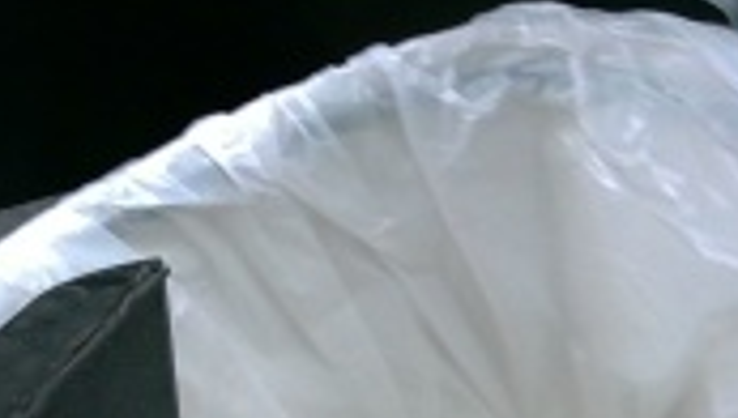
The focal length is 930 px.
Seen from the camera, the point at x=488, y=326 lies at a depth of 278mm.
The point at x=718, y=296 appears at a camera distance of 205mm.
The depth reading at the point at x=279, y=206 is 223mm.
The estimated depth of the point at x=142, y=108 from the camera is 1236mm.
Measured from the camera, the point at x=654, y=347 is 239mm away.
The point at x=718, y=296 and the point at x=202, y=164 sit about 120mm from each other.
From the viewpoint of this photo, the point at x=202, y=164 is 210mm away.
